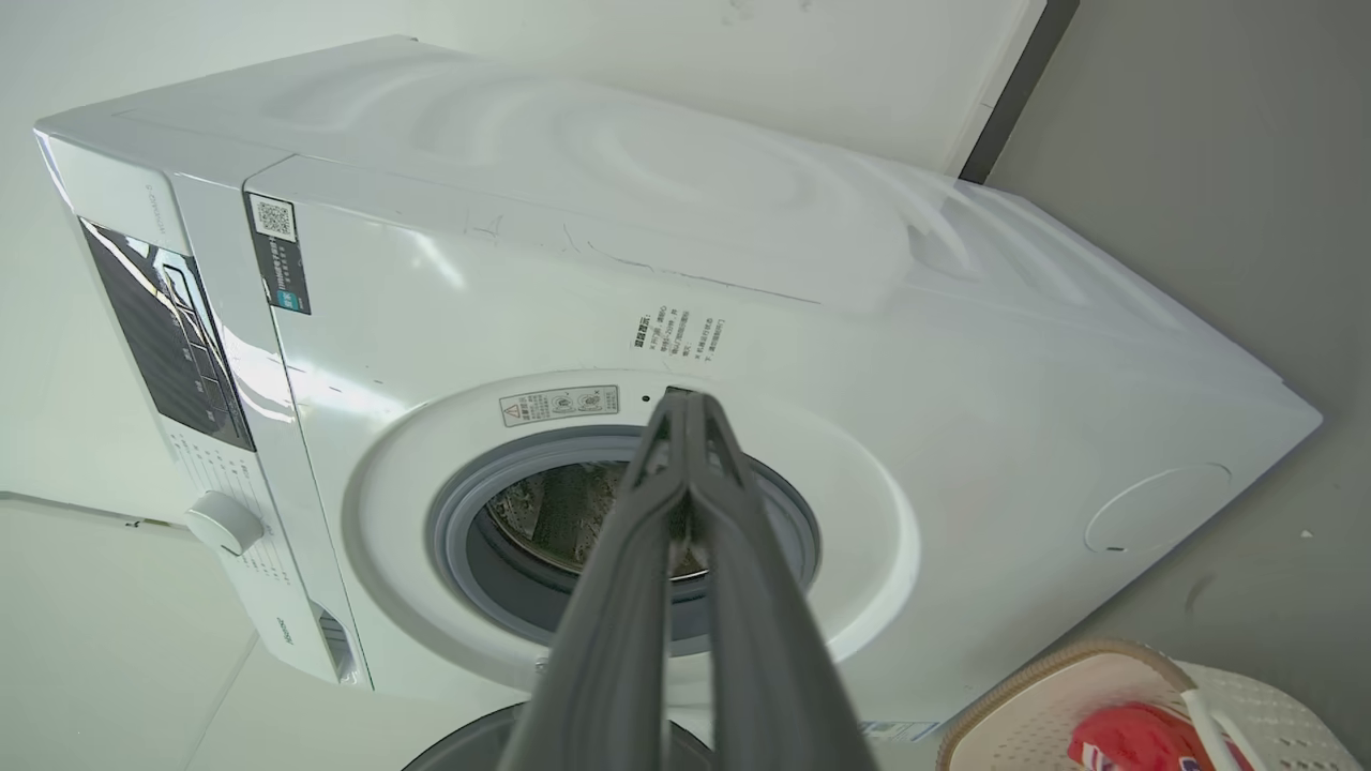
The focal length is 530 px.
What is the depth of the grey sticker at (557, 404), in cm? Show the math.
True size ~ 8.0 cm
Endpoints: (501, 412), (618, 397)
Size in the image = sqrt((618 - 501)**2 + (412 - 397)**2) = 118 px
Depth = focal length * true size / size in the image = 530 * 8.0 / 118 = 35.9 cm
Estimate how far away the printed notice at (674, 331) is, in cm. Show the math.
True size ~ 4.8 cm
Endpoints: (638, 323), (720, 342)
Size in the image = sqrt((720 - 638)**2 + (342 - 323)**2) = 84 px
Depth = focal length * true size / size in the image = 530 * 4.8 / 84 = 30.3 cm
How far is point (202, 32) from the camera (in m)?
0.679
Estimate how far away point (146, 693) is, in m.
0.891
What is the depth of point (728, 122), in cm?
66.7
